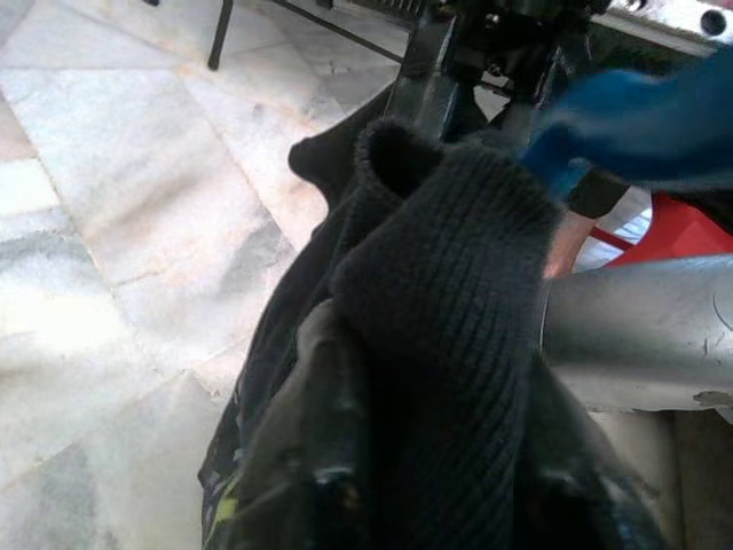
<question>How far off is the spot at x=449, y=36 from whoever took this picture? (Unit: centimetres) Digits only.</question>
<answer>11.8</answer>
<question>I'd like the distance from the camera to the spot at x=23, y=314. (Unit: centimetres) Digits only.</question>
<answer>73.7</answer>
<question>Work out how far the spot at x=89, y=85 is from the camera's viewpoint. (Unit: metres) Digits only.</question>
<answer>0.965</answer>
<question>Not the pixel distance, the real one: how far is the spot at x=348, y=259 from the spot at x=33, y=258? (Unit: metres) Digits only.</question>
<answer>0.907</answer>
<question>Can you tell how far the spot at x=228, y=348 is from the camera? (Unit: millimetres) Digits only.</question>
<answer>803</answer>
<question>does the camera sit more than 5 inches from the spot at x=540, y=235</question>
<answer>No</answer>
